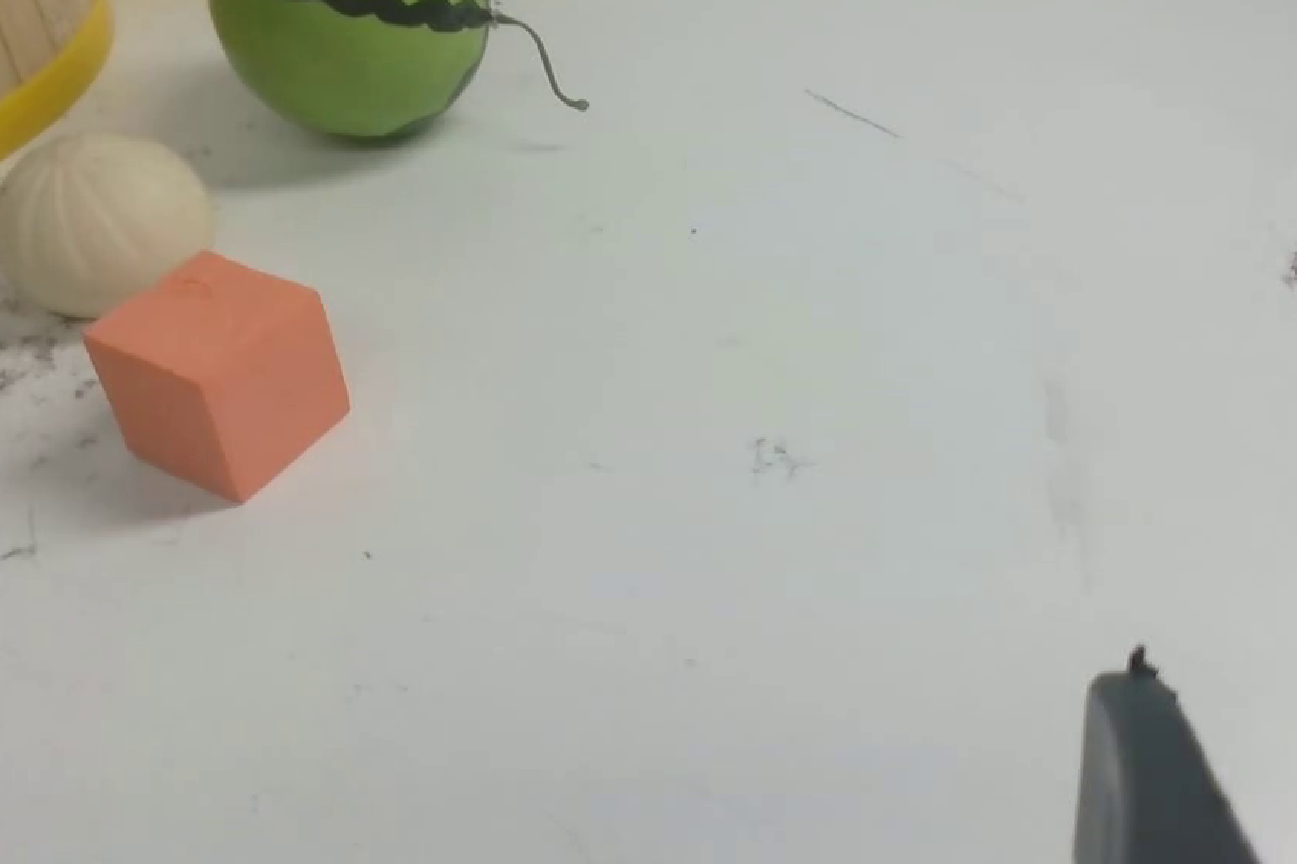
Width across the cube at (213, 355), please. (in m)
about 0.053m
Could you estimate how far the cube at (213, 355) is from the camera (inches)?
about 11.2in
